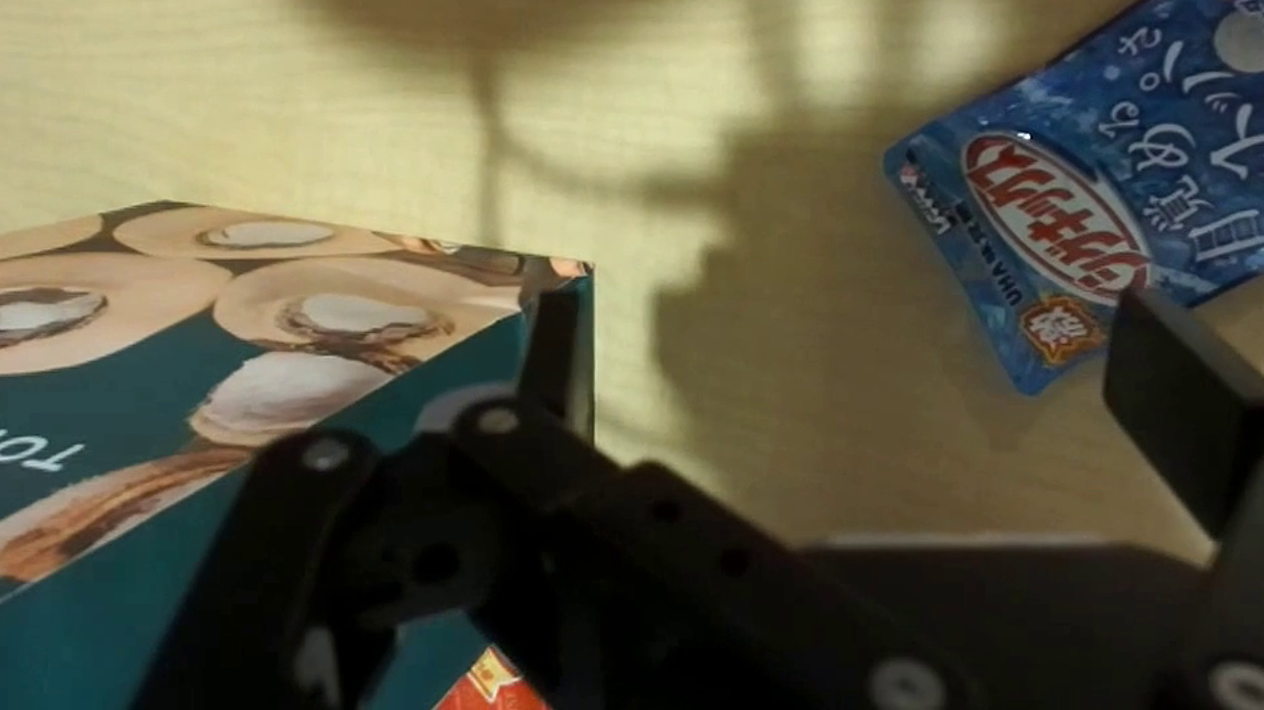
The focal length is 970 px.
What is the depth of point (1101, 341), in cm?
29.5
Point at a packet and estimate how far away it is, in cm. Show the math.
Pixel: (1158, 154)
Opposite edges: (1078, 44), (1226, 289)
Size in pixels = √((1226 - 1078)² + (289 - 44)²) = 286 px
True size ≈ 8.2 cm
Distance = focal length × true size / size in pixels = 970 × 8.2 / 286 = 27.8 cm
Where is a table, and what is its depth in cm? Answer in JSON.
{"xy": [255, 113], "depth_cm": 40.1}
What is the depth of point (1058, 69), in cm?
28.5
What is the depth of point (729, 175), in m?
0.333
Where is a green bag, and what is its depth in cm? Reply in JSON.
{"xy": [124, 473], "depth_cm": 19.8}
